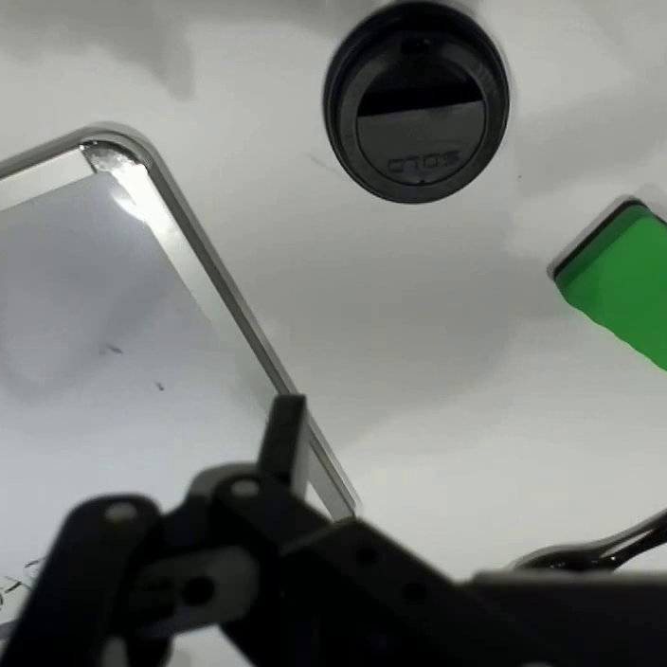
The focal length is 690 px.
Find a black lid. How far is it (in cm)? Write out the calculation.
Pixel: (417, 79)
Opposite edges: (324, 102), (507, 102)
Size in the image = 507 − 324 = 183 px
Actual size ≈ 7.5 cm
Depth = focal length × actual size / size in the image = 690 × 7.5 / 183 = 28.3 cm
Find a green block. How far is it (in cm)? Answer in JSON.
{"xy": [636, 278], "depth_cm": 33.1}
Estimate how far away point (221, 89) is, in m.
0.287
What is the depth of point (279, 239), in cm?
32.9
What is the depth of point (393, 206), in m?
0.323
